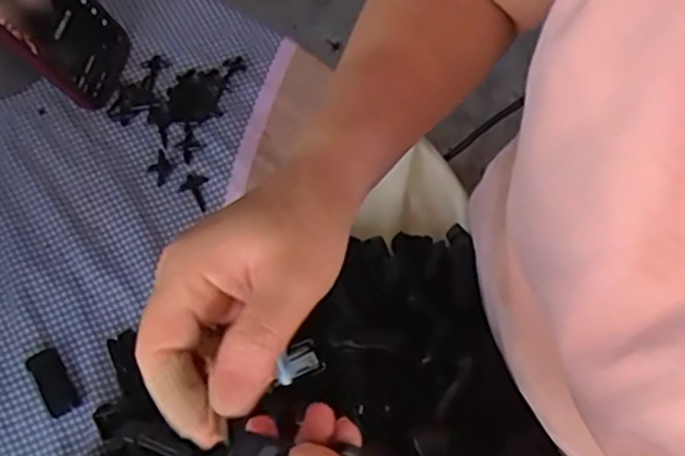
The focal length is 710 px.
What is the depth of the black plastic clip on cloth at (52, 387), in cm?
47.3
